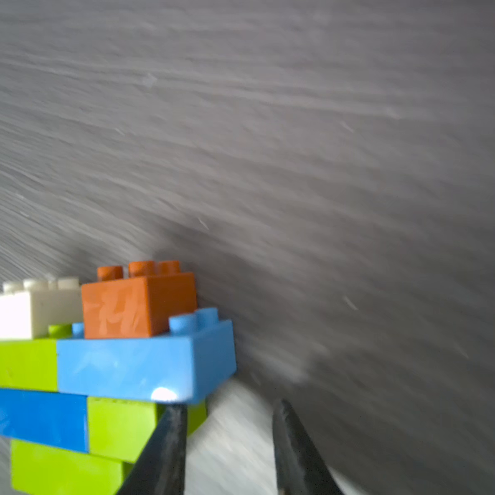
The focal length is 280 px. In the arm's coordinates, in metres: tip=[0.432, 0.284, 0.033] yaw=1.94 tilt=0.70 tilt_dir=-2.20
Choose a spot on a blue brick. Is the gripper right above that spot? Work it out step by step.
Blue brick: at (45, 418)
Where the gripper would land: (272, 398)
Gap right in the picture ≈ -0.079 m
Gap up in the picture ≈ -0.008 m
Picture right, in the arm's axes = (cos(yaw), sin(yaw)) = (cos(1.94), sin(1.94)) = (-0.361, 0.933)
Picture up, in the arm's axes = (-sin(yaw), cos(yaw)) = (-0.933, -0.361)
Move = gap right × picture right + gap up × picture up = -0.079 × (-0.361, 0.933) + (-0.008) × (-0.933, -0.361) = (0.036, -0.071) m
Target = tip + move = (0.432, 0.284) + (0.036, -0.071) = (0.468, 0.213) m
Length of the move = √(0.036² + (-0.071)²) = 0.080 m
Lined up (within 0.02 m)? 0.080 ≥ 0.02, so no
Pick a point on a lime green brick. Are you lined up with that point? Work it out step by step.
Lime green brick: at (8, 364)
Where the gripper would land: (272, 398)
Gap right in the picture ≈ -0.101 m
Gap up in the picture ≈ 0.009 m
Picture right, in the arm's axes = (cos(yaw), sin(yaw)) = (cos(1.94), sin(1.94)) = (-0.361, 0.933)
Picture up, in the arm's axes = (-sin(yaw), cos(yaw)) = (-0.933, -0.361)
Move = gap right × picture right + gap up × picture up = -0.101 × (-0.361, 0.933) + 0.009 × (-0.933, -0.361) = (0.028, -0.097) m
Target = tip + move = (0.432, 0.284) + (0.028, -0.097) = (0.460, 0.187) m
Length of the move = √(0.028² + (-0.097)²) = 0.101 m
Lined up (within 0.02 m)? 0.101 ≥ 0.02, so no
